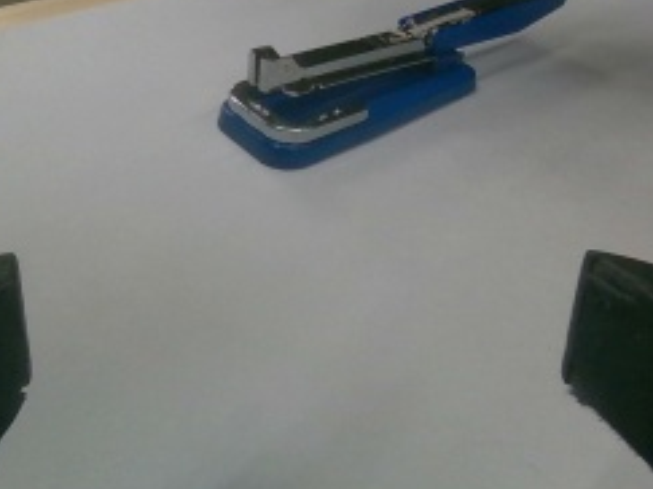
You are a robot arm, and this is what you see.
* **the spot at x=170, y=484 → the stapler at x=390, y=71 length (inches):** 8
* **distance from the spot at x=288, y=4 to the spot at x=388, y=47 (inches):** 6
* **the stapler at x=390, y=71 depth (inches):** 11
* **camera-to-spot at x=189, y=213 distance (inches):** 9
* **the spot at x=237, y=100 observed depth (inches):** 10
